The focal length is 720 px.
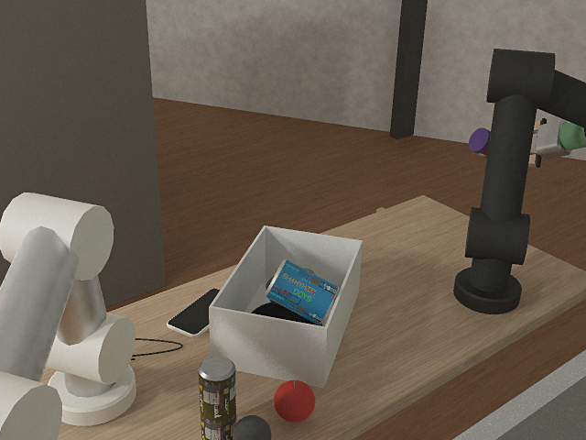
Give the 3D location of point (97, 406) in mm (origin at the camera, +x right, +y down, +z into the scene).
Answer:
(-296, 282, 1087)

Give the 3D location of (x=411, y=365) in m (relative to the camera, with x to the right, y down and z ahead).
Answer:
(0.206, 0.252, 1.245)

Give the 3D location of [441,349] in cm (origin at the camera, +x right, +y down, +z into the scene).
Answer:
(26.7, 23.2, 128.5)

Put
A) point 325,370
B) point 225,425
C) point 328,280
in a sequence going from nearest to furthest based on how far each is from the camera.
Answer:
point 225,425 < point 325,370 < point 328,280

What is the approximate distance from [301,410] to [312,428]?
42mm

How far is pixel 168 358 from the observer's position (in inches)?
49.05

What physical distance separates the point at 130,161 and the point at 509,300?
5.508ft

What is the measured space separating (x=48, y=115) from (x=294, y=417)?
1.67m

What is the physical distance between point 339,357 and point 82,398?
0.43 m

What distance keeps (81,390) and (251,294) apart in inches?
15.84

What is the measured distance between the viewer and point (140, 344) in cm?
128.0

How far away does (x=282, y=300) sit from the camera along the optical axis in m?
1.21

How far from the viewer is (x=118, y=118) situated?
2.56 metres

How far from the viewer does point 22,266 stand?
2.855 feet

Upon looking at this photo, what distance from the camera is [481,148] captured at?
156.8cm

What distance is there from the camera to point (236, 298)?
130.7cm

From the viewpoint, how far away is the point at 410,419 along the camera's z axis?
2325 millimetres

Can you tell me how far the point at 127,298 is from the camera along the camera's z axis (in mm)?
2889

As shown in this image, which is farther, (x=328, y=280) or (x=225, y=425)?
(x=328, y=280)

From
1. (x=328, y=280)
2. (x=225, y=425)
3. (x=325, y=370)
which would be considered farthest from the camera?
(x=328, y=280)
